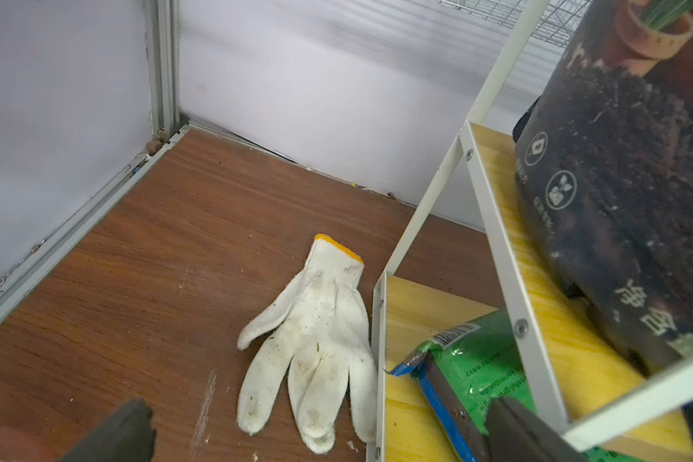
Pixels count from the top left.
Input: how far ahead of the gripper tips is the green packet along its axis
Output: 11.3 cm.
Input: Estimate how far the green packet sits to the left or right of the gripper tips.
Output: Right 10.5 cm.
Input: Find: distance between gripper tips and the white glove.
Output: 22.4 cm.
